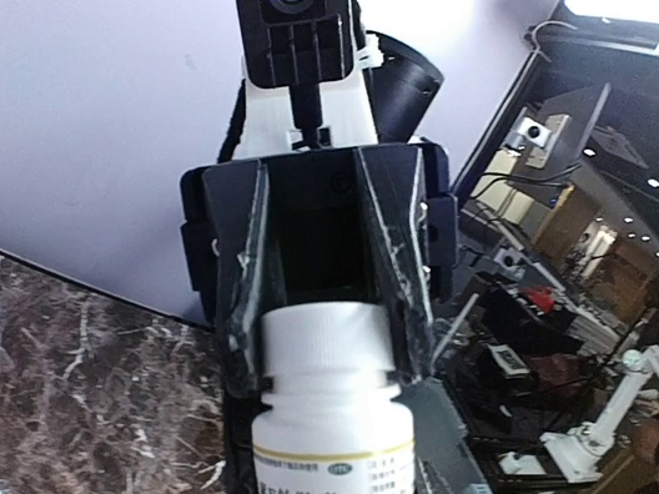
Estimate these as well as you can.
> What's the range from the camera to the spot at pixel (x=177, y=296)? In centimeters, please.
around 75.0 centimeters
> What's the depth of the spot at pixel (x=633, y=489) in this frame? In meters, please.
around 0.756 meters
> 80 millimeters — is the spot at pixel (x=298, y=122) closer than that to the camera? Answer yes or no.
no
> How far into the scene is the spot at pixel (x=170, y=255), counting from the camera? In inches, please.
around 28.1 inches
